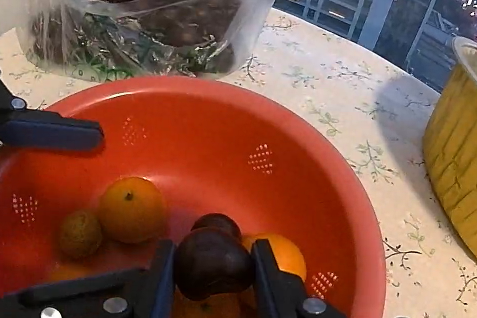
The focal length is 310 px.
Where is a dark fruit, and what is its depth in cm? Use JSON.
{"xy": [212, 262], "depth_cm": 10.7}
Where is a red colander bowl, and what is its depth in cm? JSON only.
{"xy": [218, 147], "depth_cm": 18.8}
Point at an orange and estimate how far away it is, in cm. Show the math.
Position in the image: (132, 211)
Edge pixels: (99, 221), (163, 199)
Span in pixels = √((163 − 99)² + (221 − 199)²) = 68 px
Actual span ≈ 3.7 cm
Distance = focal length × actual span / span in pixels = 310 × 3.7 / 68 = 16.9 cm
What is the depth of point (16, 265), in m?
0.128
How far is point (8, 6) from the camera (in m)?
0.388
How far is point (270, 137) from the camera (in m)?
0.170
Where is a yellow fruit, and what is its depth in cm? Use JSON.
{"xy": [79, 231], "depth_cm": 15.2}
